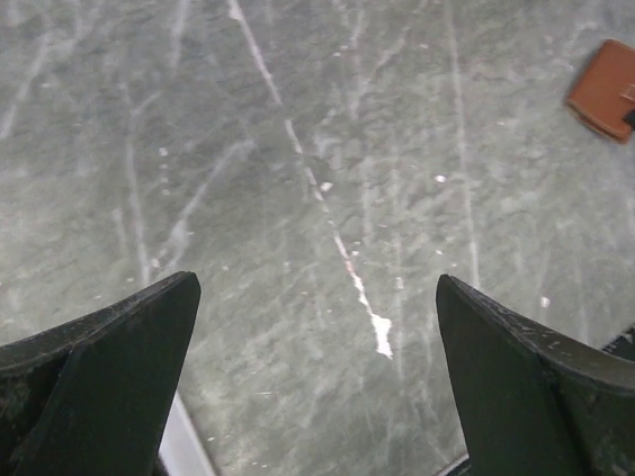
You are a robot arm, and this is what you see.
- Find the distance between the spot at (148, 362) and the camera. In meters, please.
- roughly 0.113 m
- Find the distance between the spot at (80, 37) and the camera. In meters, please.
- roughly 0.323 m
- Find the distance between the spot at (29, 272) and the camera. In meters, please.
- roughly 0.295 m
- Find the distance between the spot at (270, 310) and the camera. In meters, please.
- roughly 0.339 m
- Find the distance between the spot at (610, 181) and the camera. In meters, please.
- roughly 0.469 m
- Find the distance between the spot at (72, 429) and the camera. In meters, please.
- roughly 0.082 m
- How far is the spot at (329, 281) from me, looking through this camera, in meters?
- roughly 0.356 m
